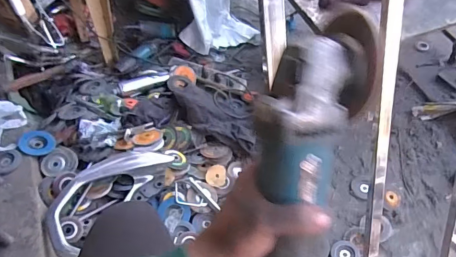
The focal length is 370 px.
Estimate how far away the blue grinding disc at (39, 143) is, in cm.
117.8
